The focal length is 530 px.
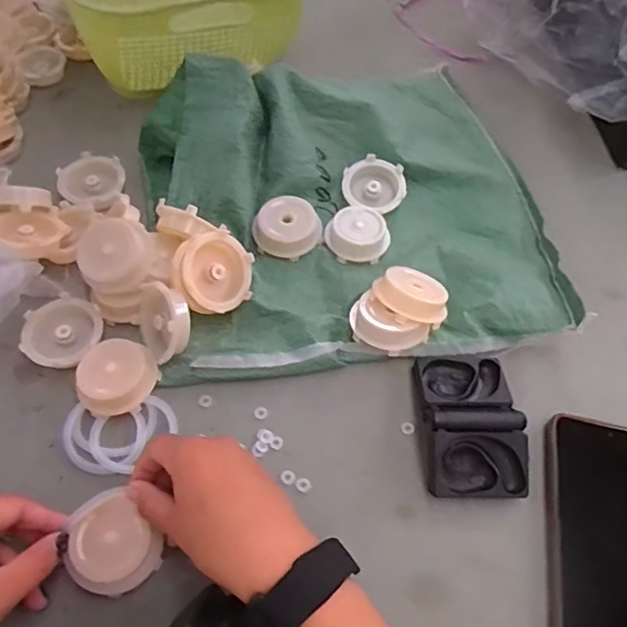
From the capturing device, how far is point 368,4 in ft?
2.150

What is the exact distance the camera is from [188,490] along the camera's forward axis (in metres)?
0.280

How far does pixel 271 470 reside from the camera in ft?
1.168

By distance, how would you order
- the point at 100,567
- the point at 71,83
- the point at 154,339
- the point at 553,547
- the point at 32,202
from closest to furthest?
the point at 100,567, the point at 553,547, the point at 154,339, the point at 32,202, the point at 71,83

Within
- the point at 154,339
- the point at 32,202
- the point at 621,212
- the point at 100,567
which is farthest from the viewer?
the point at 621,212

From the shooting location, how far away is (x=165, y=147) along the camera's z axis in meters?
0.500

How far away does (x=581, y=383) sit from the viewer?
0.403 m

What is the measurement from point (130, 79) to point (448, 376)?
0.397m

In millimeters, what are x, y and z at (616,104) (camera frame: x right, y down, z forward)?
(258, -178, 483)

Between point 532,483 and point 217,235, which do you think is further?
point 217,235

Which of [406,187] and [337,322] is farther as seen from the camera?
[406,187]

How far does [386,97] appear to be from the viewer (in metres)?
0.527

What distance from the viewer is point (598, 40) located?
516mm

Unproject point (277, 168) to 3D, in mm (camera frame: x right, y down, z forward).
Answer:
(-33, -127, 473)

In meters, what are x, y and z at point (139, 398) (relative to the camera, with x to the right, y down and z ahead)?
(-0.124, 0.061, 0.368)

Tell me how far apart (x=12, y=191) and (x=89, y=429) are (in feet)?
0.709

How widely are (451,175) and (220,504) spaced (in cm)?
35.7

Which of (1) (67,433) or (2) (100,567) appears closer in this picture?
(2) (100,567)

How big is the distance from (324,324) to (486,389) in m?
0.124

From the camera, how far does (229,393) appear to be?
384mm

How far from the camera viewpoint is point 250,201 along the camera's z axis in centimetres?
46.0

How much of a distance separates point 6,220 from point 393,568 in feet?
1.287

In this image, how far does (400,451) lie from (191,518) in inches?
6.24
